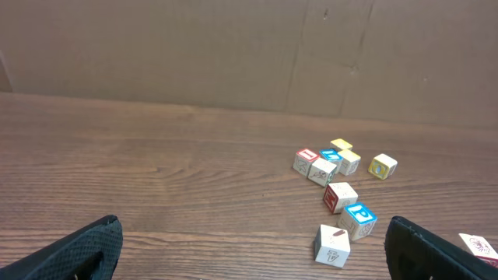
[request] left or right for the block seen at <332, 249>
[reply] right
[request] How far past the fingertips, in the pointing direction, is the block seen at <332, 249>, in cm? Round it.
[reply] 12
